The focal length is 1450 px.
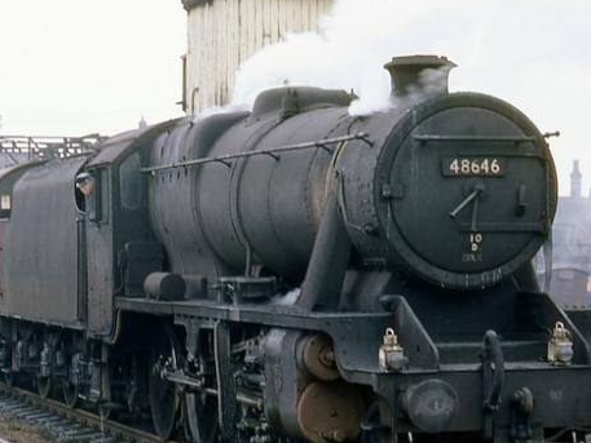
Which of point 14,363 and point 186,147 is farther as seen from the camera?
point 14,363

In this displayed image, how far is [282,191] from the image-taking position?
34.5 ft

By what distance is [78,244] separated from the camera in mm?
14746

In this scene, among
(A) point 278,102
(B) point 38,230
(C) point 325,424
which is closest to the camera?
(C) point 325,424

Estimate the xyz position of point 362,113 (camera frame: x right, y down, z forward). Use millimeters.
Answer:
(452, -731, 9826)

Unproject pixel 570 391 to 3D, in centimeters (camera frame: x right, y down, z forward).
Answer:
(174, 108, 917)

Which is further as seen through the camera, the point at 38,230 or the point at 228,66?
the point at 228,66

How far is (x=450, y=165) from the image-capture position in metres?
9.42

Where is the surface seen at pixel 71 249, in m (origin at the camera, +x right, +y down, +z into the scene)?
(-2.33, 0.29, 15.00)

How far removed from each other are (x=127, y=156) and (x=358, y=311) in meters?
4.72

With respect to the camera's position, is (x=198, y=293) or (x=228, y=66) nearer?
(x=198, y=293)

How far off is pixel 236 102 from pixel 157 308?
2.08 m

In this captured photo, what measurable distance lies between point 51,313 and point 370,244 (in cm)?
732

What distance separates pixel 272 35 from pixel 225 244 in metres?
18.9

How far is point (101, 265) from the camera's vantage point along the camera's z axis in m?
14.0

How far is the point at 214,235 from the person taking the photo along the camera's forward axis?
12.0m

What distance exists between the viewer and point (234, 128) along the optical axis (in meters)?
12.4

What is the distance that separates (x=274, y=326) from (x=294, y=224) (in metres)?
0.85

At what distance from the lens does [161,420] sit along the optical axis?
13.5m

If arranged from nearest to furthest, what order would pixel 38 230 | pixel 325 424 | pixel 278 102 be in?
1. pixel 325 424
2. pixel 278 102
3. pixel 38 230

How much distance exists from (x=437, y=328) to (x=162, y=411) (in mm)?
4478

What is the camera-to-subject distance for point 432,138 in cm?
931

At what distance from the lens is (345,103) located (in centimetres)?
1161
